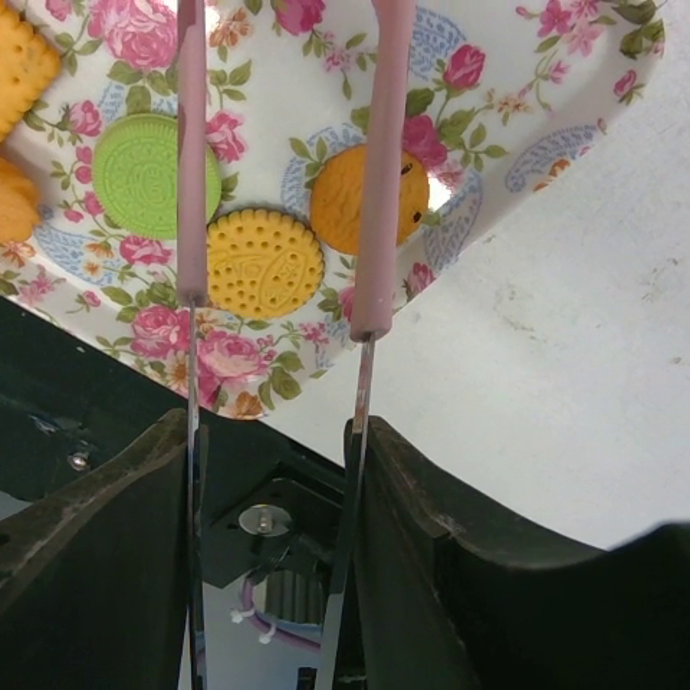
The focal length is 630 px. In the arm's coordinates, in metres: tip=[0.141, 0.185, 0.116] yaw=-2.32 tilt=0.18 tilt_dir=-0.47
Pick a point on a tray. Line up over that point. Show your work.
Tray: at (529, 71)
Spot straight below the gripper: (290, 221)
Gap right in the picture ≈ 0.074 m
Gap up in the picture ≈ 0.051 m
Picture right, in the arm's axes = (cos(yaw), sin(yaw)) = (cos(-2.32), sin(-2.32)) = (-0.681, -0.732)
Picture up, in the arm's axes = (-sin(yaw), cos(yaw)) = (0.732, -0.681)
Move = gap right · picture right + gap up · picture up = 0.074 · (-0.681, -0.732) + 0.051 · (0.732, -0.681) = (-0.013, -0.089) m
Target = tip + move = (0.141, 0.185) + (-0.013, -0.089) = (0.128, 0.096) m
Length of the move = √((-0.013)² + (-0.089)²) = 0.090 m
Lined up before moving (within 0.02 m)? 0.090 ≥ 0.02, so no
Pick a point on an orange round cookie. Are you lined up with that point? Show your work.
Orange round cookie: at (262, 247)
Spot straight below the gripper: (290, 221)
Gap right in the picture ≈ -0.010 m
Gap up in the picture ≈ -0.010 m
Picture right, in the arm's axes = (cos(yaw), sin(yaw)) = (cos(-2.32), sin(-2.32)) = (-0.681, -0.732)
Picture up, in the arm's axes = (-sin(yaw), cos(yaw)) = (0.732, -0.681)
Move = gap right · picture right + gap up · picture up = -0.010 · (-0.681, -0.732) + (-0.010) · (0.732, -0.681) = (-0.001, 0.014) m
Target = tip + move = (0.141, 0.185) + (-0.001, 0.014) = (0.140, 0.199) m
Length of the move = √((-0.001)² + 0.014²) = 0.014 m
Lined up (within 0.02 m)? 0.014 < 0.02, so yes
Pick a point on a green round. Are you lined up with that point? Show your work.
Green round: at (135, 147)
Spot straight below the gripper: (290, 221)
Gap right in the picture ≈ -0.051 m
Gap up in the picture ≈ 0.028 m
Picture right, in the arm's axes = (cos(yaw), sin(yaw)) = (cos(-2.32), sin(-2.32)) = (-0.681, -0.732)
Picture up, in the arm's axes = (-sin(yaw), cos(yaw)) = (0.732, -0.681)
Move = gap right · picture right + gap up · picture up = -0.051 · (-0.681, -0.732) + 0.028 · (0.732, -0.681) = (0.055, 0.018) m
Target = tip + move = (0.141, 0.185) + (0.055, 0.018) = (0.196, 0.203) m
Length of the move = √(0.055² + 0.018²) = 0.058 m
Lined up (within 0.02 m)? 0.058 ≥ 0.02, so no
